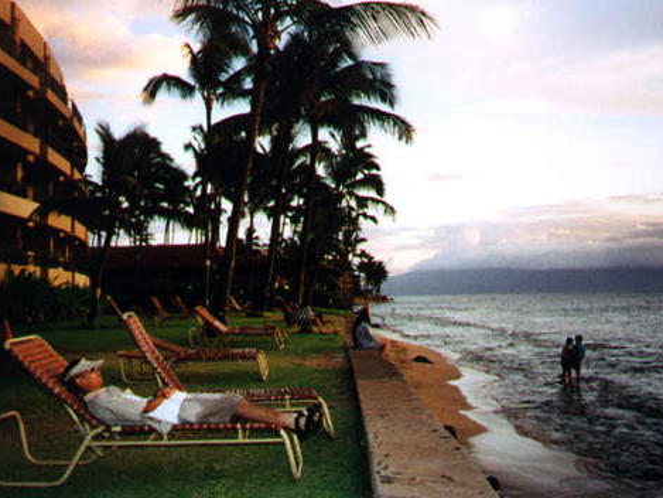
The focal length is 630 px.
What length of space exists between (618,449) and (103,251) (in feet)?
52.0

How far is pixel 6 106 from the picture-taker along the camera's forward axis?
2742 cm

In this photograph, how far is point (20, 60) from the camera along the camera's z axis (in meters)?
28.2

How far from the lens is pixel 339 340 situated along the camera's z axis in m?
16.0

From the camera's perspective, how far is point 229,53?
25.4m

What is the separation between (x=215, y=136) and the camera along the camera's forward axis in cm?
2464

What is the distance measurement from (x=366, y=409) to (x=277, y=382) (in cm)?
286

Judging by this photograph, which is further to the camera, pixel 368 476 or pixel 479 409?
pixel 479 409

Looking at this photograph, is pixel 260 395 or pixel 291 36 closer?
pixel 260 395

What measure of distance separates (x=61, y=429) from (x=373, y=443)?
3124 mm

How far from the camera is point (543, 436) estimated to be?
9522 mm

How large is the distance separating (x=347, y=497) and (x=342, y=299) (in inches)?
2076

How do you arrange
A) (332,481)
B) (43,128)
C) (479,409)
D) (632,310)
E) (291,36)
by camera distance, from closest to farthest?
(332,481) < (479,409) < (291,36) < (43,128) < (632,310)

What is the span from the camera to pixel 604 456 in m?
8.50

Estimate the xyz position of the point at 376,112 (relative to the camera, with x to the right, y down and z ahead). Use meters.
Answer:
(1.71, -5.19, 24.18)

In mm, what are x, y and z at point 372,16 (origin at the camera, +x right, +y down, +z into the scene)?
(791, -4510, 12332)

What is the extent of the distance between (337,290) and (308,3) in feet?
137

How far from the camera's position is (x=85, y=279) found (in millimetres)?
37540

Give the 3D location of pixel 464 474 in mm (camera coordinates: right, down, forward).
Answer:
(815, 1386, 3929)

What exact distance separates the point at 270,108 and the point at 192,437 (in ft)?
61.7

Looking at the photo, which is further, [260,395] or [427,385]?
[427,385]

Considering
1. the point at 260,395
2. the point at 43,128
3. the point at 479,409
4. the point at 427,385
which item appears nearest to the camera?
the point at 260,395

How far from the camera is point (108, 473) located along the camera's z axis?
4.41 m
